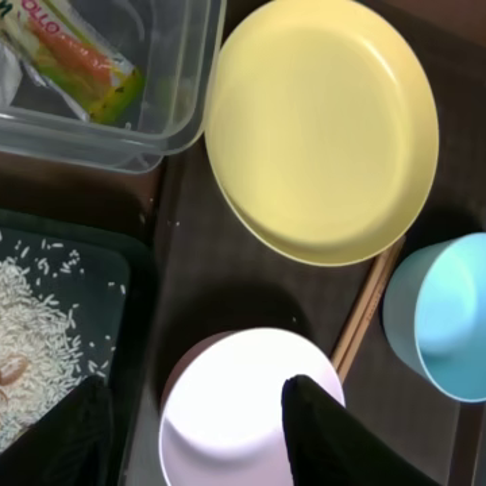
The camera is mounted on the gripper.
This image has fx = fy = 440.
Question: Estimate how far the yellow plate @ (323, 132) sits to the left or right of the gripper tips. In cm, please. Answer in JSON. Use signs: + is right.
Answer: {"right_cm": 9.4}

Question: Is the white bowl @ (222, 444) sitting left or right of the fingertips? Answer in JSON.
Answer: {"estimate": "right"}

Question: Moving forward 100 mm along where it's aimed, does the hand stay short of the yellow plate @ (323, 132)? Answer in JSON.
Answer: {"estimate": true}

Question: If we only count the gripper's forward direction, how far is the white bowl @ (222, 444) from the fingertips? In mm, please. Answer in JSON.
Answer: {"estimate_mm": 136}

